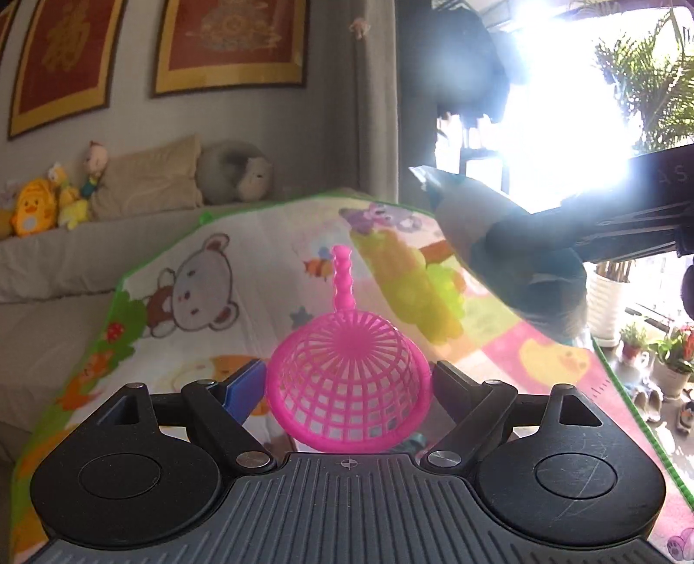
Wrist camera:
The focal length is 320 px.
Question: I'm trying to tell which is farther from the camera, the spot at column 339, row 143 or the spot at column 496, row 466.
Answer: the spot at column 339, row 143

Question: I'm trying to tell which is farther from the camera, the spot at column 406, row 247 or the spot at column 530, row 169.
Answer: the spot at column 530, row 169

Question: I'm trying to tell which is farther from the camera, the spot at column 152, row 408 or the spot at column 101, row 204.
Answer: the spot at column 101, row 204

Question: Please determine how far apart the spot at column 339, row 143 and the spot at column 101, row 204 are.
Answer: 96.0 cm

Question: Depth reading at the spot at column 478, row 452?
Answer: 6.2 cm

